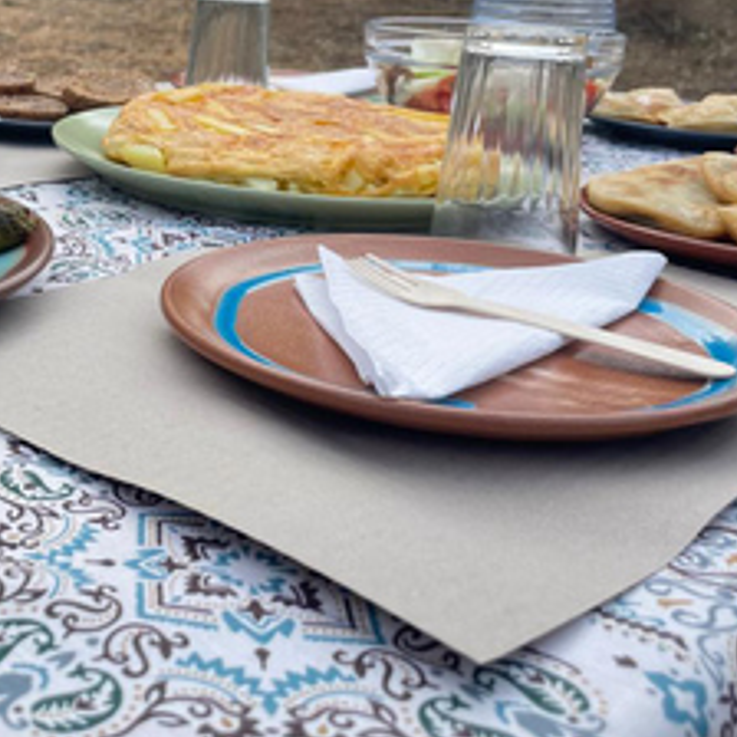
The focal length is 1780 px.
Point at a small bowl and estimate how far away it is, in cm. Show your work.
Position in the image: (445, 54)
Endpoints: (366, 57), (623, 57)
Size in pixels = 623 - 366 = 257 px
Physical size ≈ 20.1 cm
Depth = focal length · physical size / size in pixels = 1780 · 20.1 / 257 = 139.2 cm
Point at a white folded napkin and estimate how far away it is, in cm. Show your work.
Position in the image: (462, 337)
Endpoints: (333, 337), (653, 284)
Size in pixels = √((653 - 333)² + (337 - 284)²) = 324 px
Physical size ≈ 13.8 cm
Depth = focal length · physical size / size in pixels = 1780 · 13.8 / 324 = 75.8 cm
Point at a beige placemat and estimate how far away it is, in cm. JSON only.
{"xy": [403, 488], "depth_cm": 66.2}
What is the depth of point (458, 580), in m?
0.60
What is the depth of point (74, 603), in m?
0.60
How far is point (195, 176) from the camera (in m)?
1.08
